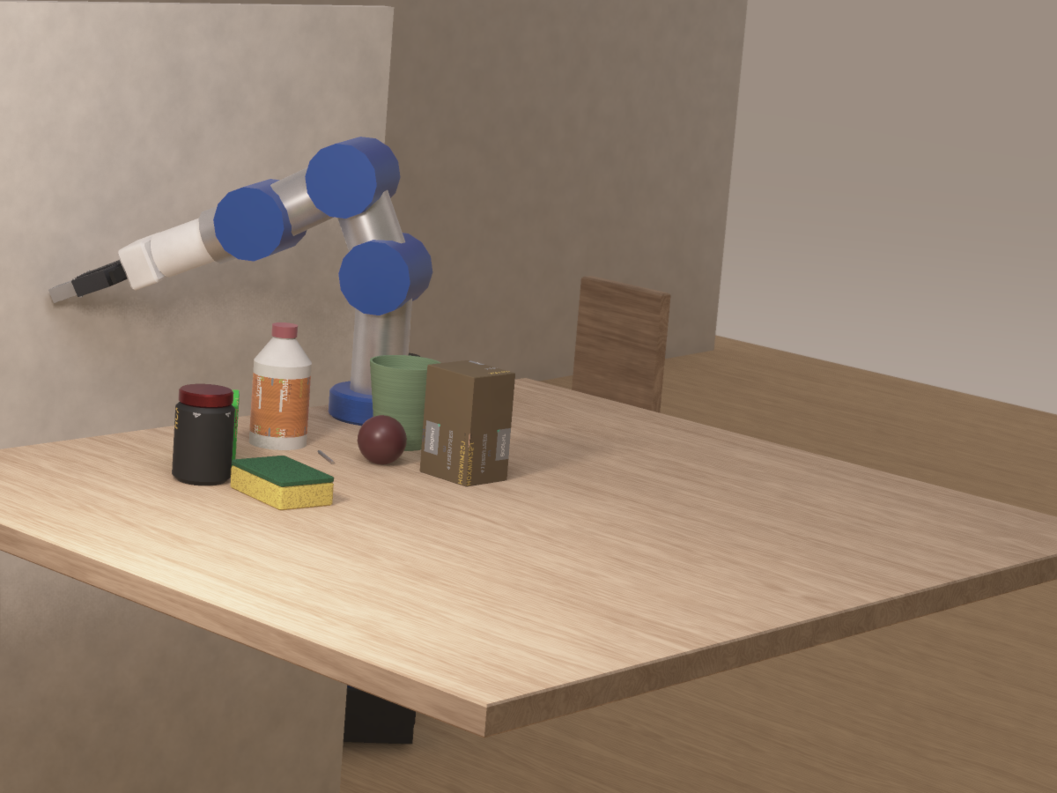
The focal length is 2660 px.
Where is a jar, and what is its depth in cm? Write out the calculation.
Location: (203, 434)
Edges: (200, 484), (206, 384)
Size in the image = sqrt((206 - 200)**2 + (484 - 384)**2) = 100 px
Physical size ~ 10.9 cm
Depth = focal length * physical size / size in the image = 2660 * 10.9 / 100 = 289.9 cm
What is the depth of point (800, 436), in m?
7.052
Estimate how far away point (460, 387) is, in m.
2.980
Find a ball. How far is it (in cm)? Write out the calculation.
Location: (381, 440)
Edges: (358, 439), (406, 439)
Size in the image = 406 - 358 = 48 px
Physical size ~ 5.5 cm
Depth = focal length * physical size / size in the image = 2660 * 5.5 / 48 = 304.8 cm
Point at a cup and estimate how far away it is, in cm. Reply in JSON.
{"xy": [401, 392], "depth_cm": 311.3}
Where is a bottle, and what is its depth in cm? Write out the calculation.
Location: (280, 392)
Edges: (252, 384), (309, 388)
Size in the image = sqrt((309 - 252)**2 + (388 - 384)**2) = 57 px
Physical size ~ 6.6 cm
Depth = focal length * physical size / size in the image = 2660 * 6.6 / 57 = 308.0 cm
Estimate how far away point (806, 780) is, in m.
4.410
